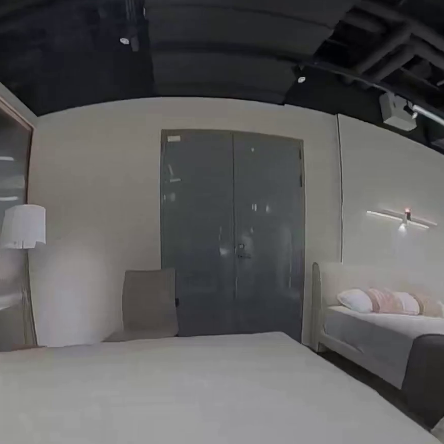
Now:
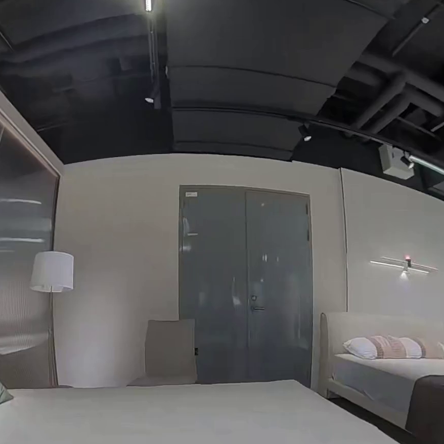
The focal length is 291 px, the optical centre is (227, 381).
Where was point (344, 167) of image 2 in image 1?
[341, 113]
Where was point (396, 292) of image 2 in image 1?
[393, 245]
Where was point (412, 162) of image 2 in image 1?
[416, 112]
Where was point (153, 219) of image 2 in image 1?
[132, 166]
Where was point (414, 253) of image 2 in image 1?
[413, 206]
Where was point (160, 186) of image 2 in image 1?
[141, 133]
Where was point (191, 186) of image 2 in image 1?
[174, 130]
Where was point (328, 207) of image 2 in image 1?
[323, 154]
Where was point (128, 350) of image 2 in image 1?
[108, 305]
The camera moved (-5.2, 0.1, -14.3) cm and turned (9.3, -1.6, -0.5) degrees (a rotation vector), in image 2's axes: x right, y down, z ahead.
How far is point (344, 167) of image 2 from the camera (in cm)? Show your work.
Match in image 1: (341, 113)
Lens distortion: too large to triangulate
Depth ~ 276.6 cm
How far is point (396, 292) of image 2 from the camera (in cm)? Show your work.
Match in image 1: (393, 245)
Lens distortion: too large to triangulate
Depth ~ 311.2 cm
